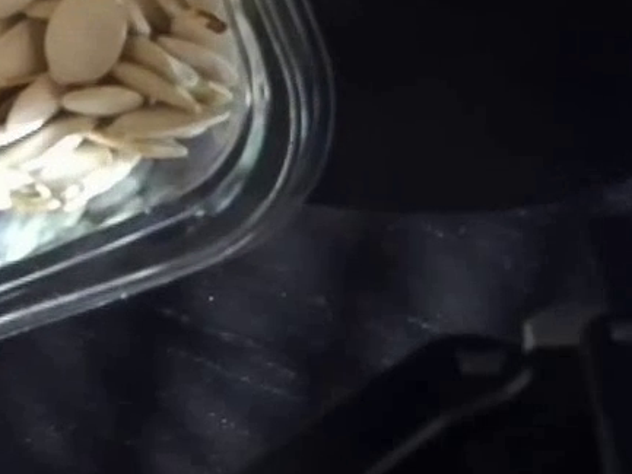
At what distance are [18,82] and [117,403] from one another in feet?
0.345

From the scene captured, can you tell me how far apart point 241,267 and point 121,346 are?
3.4 centimetres

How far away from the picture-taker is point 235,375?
255mm

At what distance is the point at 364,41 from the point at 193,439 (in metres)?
0.105

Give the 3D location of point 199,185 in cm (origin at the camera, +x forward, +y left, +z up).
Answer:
(17.6, 1.8, 0.8)

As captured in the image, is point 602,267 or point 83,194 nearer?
point 602,267

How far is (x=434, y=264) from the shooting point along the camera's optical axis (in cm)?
23.8

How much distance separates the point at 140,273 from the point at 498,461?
2.98 inches

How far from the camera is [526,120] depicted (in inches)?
8.76

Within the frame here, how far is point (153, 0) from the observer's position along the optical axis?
0.176 meters

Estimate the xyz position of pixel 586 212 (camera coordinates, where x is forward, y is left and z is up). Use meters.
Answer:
(0.229, -0.059, 0.005)

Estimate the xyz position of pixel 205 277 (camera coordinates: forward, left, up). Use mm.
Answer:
(246, 24, -9)

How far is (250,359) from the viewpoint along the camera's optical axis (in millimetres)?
253

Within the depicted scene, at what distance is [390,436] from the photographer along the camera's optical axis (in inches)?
4.31

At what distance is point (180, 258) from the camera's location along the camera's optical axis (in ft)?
0.568

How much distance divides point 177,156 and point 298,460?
0.082 meters

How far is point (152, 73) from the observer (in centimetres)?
17.4

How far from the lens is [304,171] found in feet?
0.561

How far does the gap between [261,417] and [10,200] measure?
9.5 centimetres
